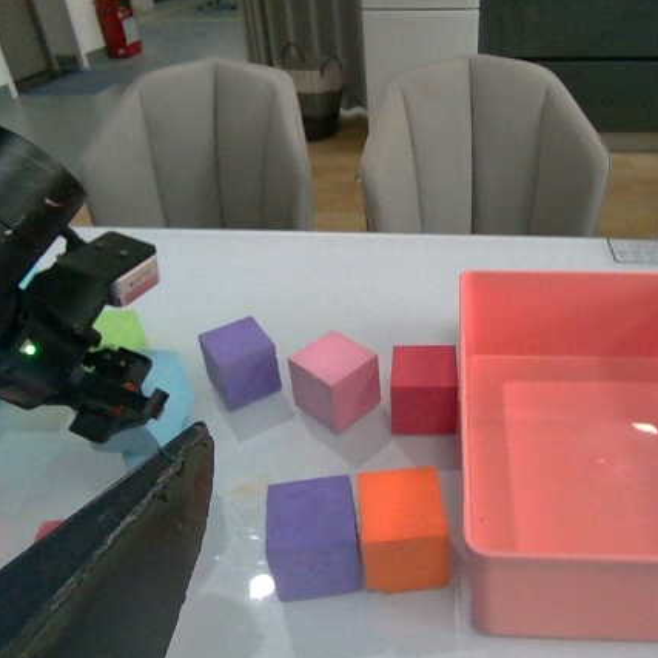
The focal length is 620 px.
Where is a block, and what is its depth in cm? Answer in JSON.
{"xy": [312, 521], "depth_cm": 42.5}
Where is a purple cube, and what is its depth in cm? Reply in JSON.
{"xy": [239, 352], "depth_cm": 59.2}
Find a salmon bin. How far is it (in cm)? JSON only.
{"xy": [609, 382], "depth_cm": 63.5}
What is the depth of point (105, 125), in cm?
117.4
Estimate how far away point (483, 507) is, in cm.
50.4
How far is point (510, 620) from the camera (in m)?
0.401
